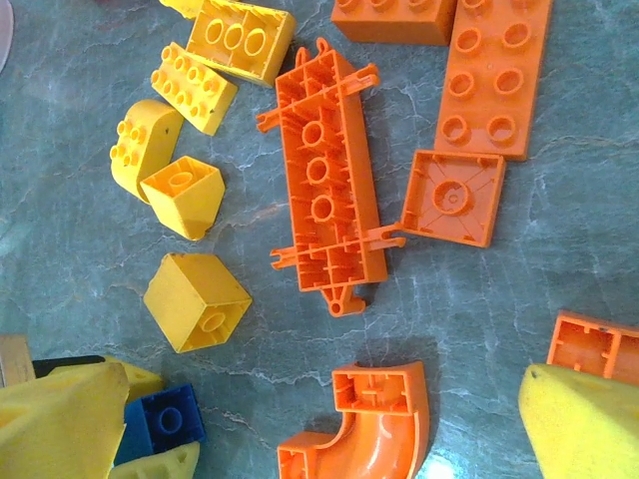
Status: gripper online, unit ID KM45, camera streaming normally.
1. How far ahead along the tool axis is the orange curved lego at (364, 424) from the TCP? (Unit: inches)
1.4
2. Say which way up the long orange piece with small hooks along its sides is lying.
Upside down, hollow underside showing
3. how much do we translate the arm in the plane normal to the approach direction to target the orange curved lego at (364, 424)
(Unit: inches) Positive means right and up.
0.6, -2.3
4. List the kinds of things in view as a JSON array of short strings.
["yellow toy blocks", "orange toy blocks", "long orange piece with hooks", "orange curved piece", "blue toy block", "yellow gripper fingers", "grey-green stone-like surface"]
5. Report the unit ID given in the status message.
KM45
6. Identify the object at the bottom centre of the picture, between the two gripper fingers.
It is an orange curved toy building piece.
